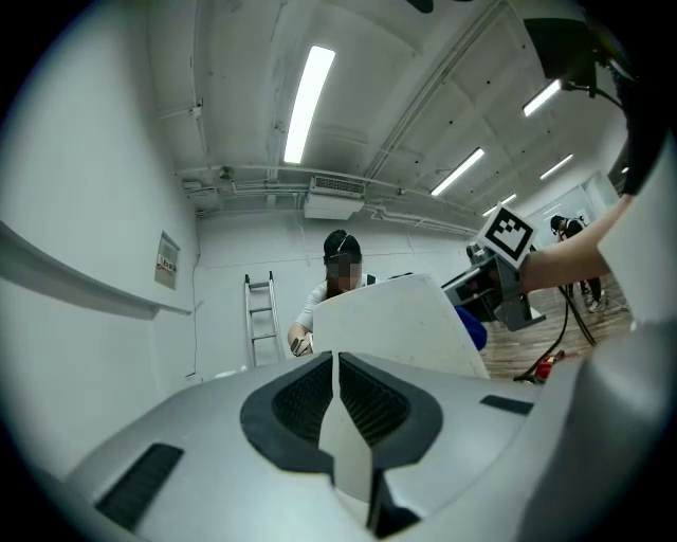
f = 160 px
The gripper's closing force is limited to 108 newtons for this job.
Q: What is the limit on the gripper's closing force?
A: The closing force is limited to 108 newtons.
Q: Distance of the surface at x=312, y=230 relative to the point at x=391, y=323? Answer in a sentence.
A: A string stretched from the point at x=391, y=323 to the surface at x=312, y=230 would measure 2.86 m.
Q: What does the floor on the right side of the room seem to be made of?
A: Wood or wood-look planks
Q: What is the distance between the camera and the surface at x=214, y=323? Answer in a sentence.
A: Seen from the camera, the surface at x=214, y=323 lies at a depth of 1.82 m.
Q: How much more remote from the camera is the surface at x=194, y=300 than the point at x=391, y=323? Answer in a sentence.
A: The distance from the camera to the surface at x=194, y=300 exceeds that to the point at x=391, y=323 by 1.67 m.
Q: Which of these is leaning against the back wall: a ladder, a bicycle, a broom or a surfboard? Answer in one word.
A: Ladder
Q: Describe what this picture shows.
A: A wide-angle view from a gripper shows a person in a dark cap behind a large pale panel in a white room, with ceiling lights, a ladder by the wall, another gripper device with a square black-and-white marker, and someone else in the background.
